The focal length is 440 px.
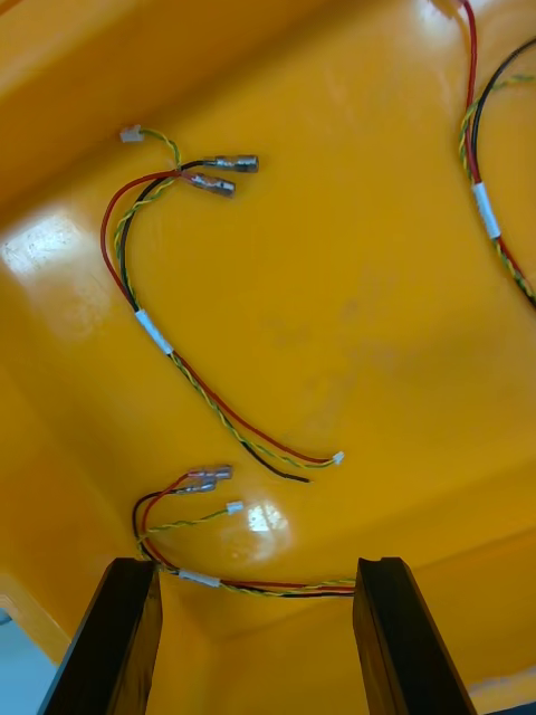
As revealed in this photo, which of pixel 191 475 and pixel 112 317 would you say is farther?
pixel 191 475

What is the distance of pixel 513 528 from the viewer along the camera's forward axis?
23.4cm

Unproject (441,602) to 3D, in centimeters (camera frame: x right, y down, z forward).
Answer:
(9.6, 12.8, 22.7)

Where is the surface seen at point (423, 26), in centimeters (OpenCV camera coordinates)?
(6.2, -12.3, 16.2)

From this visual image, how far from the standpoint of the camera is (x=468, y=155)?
0.574ft

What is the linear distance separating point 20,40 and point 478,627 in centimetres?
28.7

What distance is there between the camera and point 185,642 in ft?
0.821

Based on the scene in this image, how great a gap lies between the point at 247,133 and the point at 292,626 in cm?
26.2

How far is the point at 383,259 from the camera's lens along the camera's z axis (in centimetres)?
19.1

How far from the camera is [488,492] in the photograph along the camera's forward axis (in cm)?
22.8

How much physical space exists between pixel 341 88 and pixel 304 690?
11.04 inches

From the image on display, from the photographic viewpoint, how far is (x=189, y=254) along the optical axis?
0.633 feet

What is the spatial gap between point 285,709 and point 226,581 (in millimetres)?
67

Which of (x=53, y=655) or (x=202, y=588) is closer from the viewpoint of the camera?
(x=53, y=655)

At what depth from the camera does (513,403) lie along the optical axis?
211 millimetres

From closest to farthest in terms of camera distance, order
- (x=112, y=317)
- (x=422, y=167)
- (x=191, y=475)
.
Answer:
(x=422, y=167)
(x=112, y=317)
(x=191, y=475)

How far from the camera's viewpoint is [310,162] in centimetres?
17.9

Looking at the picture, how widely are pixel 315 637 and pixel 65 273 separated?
233 millimetres

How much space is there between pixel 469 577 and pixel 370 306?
0.156 meters

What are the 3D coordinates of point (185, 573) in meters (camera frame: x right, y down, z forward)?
(-0.041, 0.123, 0.249)

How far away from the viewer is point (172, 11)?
121 millimetres

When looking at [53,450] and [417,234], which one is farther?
[53,450]

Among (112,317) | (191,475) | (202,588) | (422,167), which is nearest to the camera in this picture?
(422,167)
